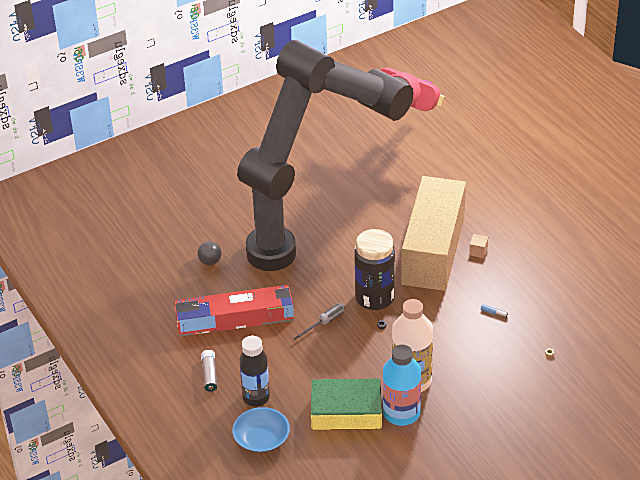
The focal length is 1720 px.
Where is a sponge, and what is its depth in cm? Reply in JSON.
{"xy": [346, 403], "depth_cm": 256.5}
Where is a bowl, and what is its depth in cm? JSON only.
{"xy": [261, 429], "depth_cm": 257.9}
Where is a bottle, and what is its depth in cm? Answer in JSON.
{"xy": [254, 372], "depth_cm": 256.5}
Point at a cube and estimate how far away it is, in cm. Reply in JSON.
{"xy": [478, 246], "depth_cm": 282.5}
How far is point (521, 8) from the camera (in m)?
3.340
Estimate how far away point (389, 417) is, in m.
2.581
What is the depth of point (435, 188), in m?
2.845
